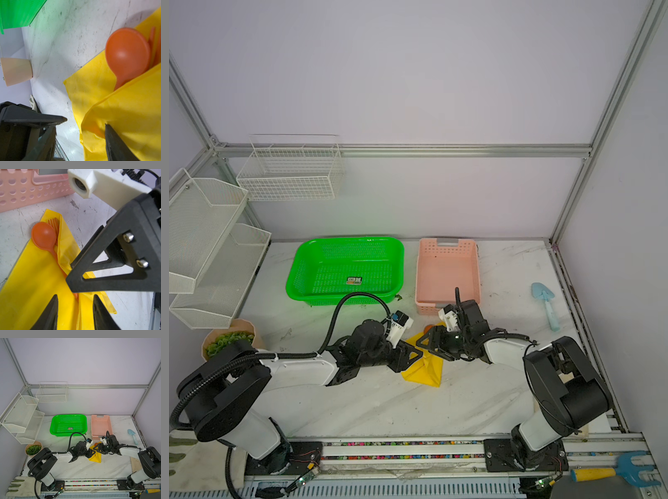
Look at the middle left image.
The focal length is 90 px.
Question: my fingertips and the orange plastic spoon at (44,235): how far apart? (in cm) Digits only.
Answer: 10.5

